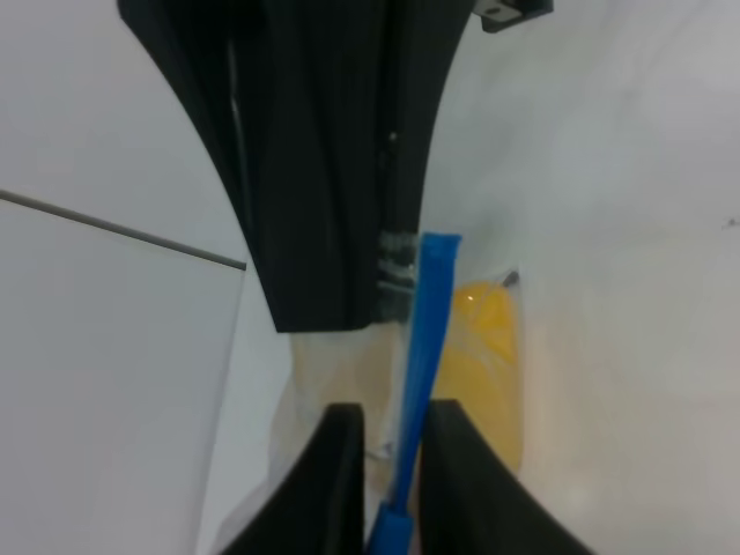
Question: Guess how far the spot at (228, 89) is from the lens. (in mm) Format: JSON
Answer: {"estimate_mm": 152}

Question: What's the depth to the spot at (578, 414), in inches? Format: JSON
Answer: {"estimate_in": 12.3}

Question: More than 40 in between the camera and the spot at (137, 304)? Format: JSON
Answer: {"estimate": false}

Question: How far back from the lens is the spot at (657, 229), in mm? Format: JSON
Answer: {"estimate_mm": 302}

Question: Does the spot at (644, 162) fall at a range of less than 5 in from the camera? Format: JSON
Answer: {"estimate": false}

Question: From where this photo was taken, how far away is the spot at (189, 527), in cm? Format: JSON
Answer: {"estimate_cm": 53.8}

